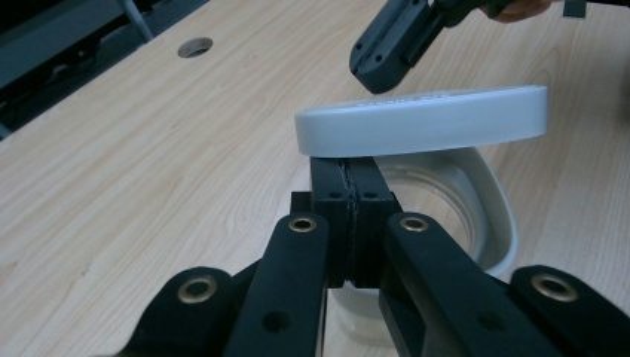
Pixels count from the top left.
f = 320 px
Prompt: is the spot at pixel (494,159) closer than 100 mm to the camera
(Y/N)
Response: N

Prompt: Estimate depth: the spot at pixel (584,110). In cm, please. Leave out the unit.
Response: 27.1

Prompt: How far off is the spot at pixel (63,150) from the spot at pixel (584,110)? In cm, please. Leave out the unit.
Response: 50.4

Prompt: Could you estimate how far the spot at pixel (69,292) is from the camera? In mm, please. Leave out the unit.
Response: 240

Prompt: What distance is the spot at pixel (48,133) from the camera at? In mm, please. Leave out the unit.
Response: 364

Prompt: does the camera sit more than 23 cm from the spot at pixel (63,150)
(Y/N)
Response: Y

